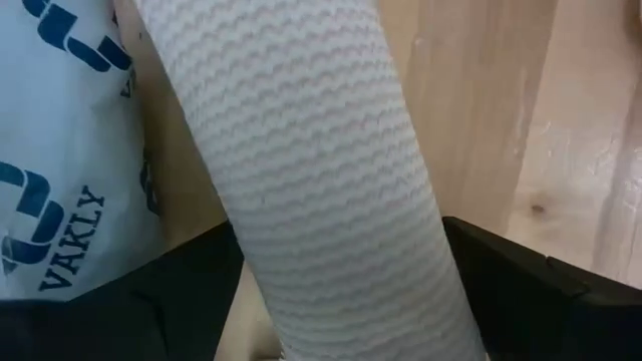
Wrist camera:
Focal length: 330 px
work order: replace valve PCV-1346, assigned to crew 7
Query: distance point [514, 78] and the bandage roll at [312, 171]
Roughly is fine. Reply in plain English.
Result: Point [514, 78] and the bandage roll at [312, 171] are 8 cm apart.
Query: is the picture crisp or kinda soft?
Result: it's a bit soft and grainy, but the main things are still easy to make out.
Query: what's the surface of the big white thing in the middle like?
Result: wavy, ribbed rows
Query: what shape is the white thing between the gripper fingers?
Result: long, like a cylinder
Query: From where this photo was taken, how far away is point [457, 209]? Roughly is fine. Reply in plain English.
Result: The image puts point [457, 209] at a depth of 11 cm.
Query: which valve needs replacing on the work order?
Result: the valve to replace is PCV-1346.
